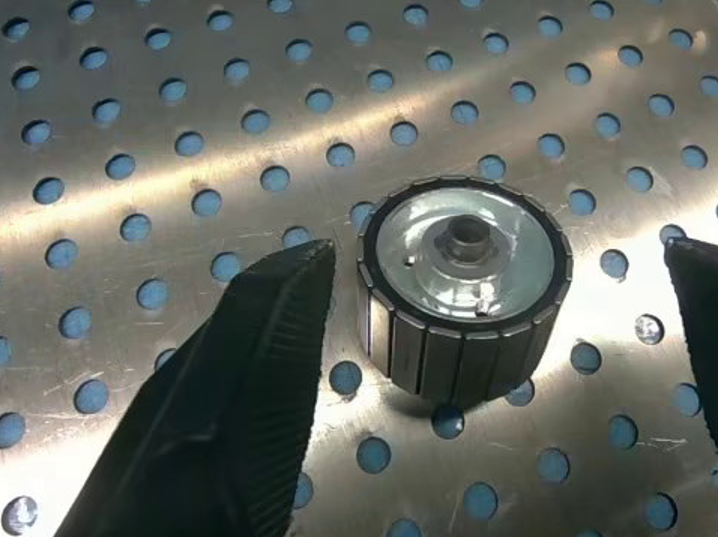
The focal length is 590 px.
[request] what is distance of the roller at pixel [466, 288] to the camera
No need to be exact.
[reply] 11 centimeters
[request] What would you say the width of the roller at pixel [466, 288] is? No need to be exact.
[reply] 4 centimeters
